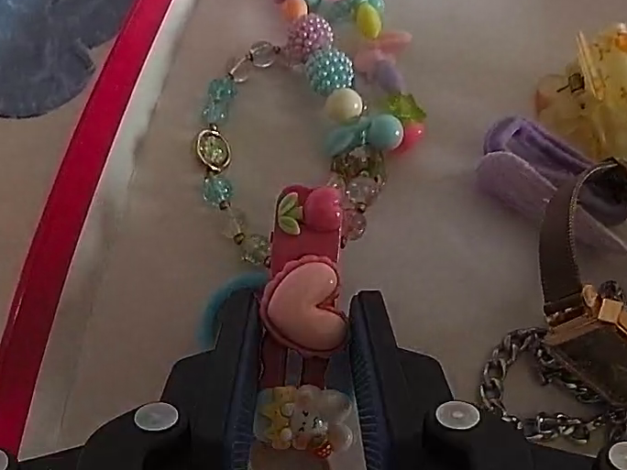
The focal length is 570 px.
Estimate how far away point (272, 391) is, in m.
0.11
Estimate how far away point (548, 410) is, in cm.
12.3
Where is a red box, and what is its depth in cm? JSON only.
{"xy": [76, 172], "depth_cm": 12.3}
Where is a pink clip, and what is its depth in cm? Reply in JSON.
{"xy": [303, 273], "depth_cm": 11.8}
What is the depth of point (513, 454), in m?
0.07
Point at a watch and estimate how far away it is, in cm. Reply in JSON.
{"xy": [615, 346], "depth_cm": 10.7}
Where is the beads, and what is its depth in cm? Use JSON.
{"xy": [340, 81], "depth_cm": 15.2}
